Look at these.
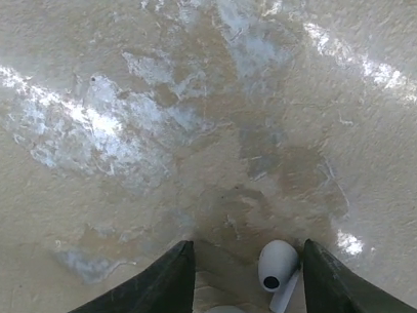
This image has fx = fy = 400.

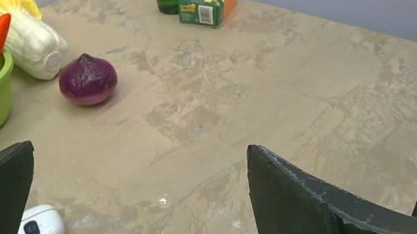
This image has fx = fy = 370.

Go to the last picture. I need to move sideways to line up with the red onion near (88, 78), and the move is 78 mm left.
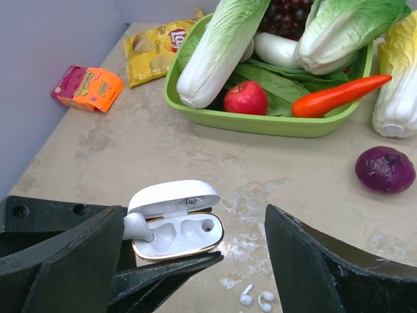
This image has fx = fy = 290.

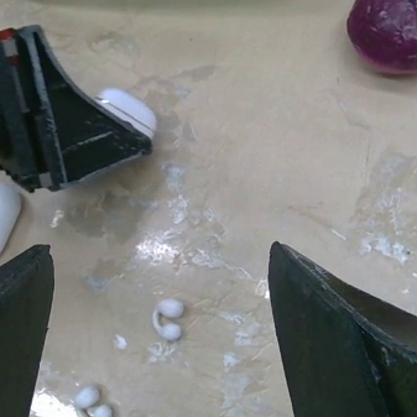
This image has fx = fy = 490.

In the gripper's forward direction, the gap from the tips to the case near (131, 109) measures 203 mm.
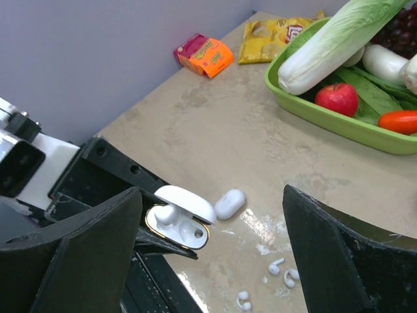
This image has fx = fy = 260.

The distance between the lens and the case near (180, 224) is 202 mm.
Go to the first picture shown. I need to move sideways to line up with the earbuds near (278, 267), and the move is 11 mm right.
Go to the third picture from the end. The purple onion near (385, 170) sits 368 mm from the gripper's fingertips.
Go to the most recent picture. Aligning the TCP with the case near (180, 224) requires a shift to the left.
